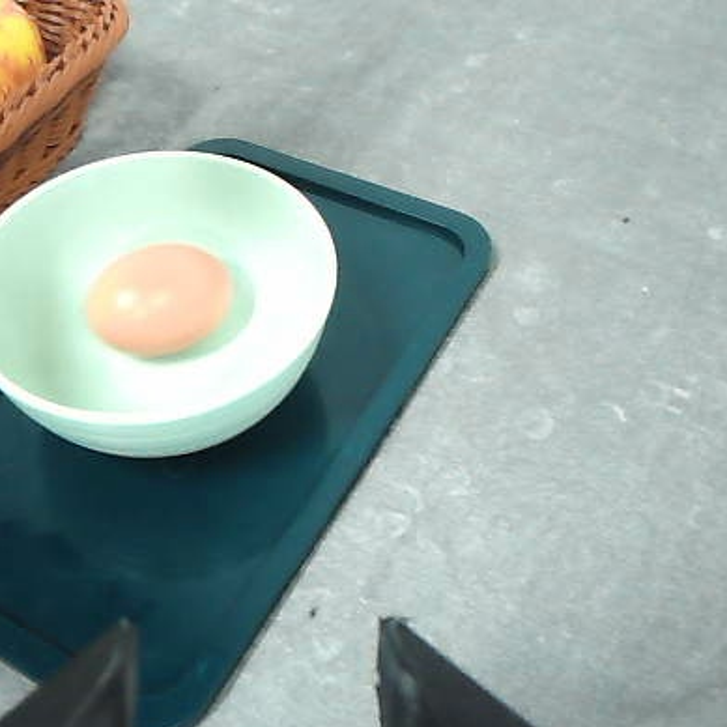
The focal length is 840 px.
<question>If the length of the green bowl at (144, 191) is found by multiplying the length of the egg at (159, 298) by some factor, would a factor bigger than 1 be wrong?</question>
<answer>no</answer>
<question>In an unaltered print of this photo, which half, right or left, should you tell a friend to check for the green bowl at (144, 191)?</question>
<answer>left</answer>
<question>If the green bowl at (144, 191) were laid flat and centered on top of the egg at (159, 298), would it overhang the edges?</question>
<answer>yes</answer>
